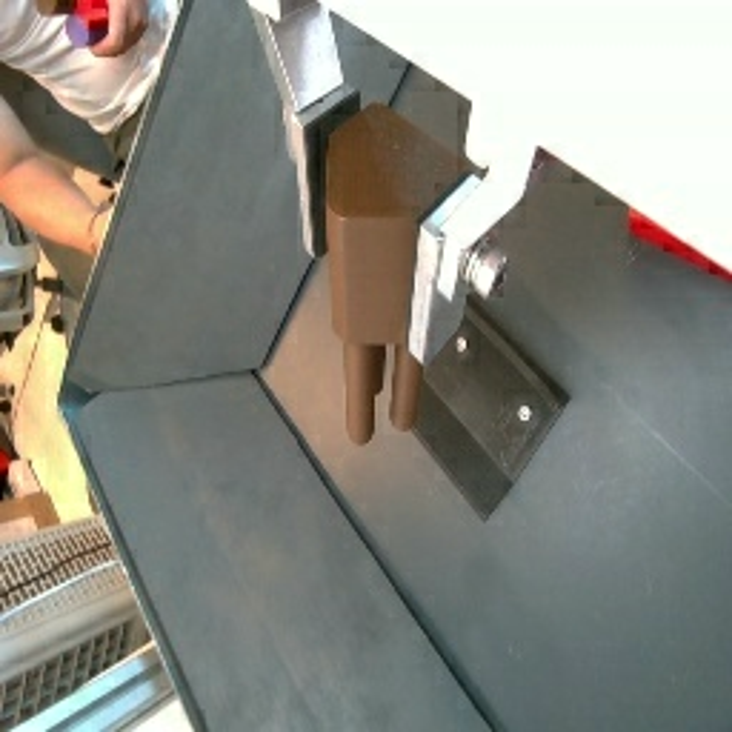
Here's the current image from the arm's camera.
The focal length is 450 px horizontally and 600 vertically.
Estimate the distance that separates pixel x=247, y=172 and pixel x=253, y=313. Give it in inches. 5
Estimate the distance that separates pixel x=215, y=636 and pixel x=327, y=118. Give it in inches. 17
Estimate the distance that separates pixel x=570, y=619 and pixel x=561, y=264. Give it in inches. 9
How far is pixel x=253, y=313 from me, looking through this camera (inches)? 21
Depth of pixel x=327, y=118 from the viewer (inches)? 5
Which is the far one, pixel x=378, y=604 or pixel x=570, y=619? pixel x=378, y=604
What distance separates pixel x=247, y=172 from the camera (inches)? 19
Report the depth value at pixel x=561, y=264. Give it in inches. 15
